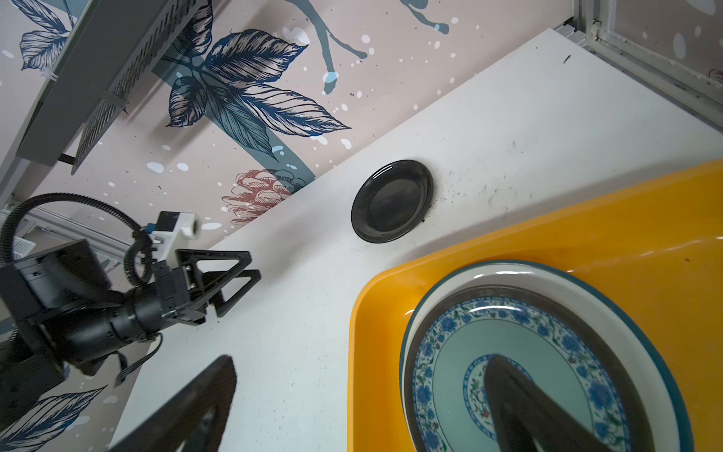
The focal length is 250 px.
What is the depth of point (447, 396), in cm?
21.3
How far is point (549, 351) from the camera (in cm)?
18.4
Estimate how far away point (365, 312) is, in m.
0.286
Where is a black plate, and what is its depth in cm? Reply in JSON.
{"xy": [392, 200], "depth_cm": 42.8}
